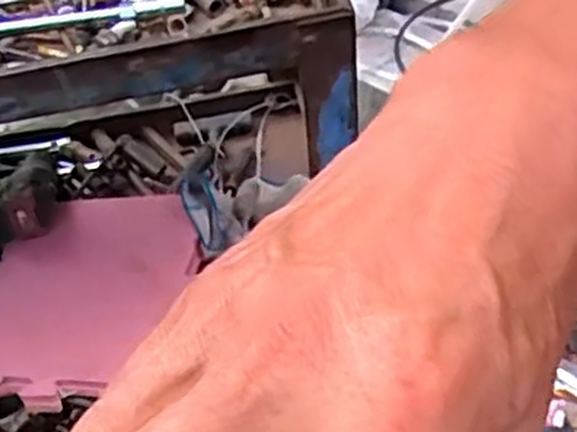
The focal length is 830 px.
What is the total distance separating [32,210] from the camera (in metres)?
0.83

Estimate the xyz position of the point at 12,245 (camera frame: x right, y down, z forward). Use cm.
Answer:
(-28.6, 3.0, 84.1)

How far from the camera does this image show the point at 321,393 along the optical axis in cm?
16.6

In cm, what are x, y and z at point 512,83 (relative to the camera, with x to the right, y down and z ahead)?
(5.4, -3.2, 21.7)

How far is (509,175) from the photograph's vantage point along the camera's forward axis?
0.20 meters

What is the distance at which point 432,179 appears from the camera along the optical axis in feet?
0.65

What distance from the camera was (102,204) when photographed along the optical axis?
0.88 m

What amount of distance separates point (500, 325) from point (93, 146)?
86.6cm

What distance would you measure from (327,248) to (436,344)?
0.120ft

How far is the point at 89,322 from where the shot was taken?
2.440ft

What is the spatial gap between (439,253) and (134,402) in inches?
2.94

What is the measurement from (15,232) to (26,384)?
0.718 ft

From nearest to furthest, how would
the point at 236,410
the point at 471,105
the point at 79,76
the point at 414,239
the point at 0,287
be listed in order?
the point at 236,410 → the point at 414,239 → the point at 471,105 → the point at 79,76 → the point at 0,287

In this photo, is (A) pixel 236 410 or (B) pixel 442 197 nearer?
(A) pixel 236 410

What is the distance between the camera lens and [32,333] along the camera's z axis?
73.0 centimetres

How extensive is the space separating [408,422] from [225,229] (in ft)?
2.29

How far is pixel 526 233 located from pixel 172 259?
0.63 m

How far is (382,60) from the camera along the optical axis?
1399 millimetres

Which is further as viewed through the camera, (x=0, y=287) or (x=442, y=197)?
(x=0, y=287)

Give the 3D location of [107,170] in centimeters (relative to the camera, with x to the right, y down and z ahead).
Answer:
(-21.2, -5.2, 96.6)

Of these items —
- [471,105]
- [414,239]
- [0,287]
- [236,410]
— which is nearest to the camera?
[236,410]

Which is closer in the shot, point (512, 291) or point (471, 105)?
point (512, 291)

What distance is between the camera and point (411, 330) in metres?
0.17
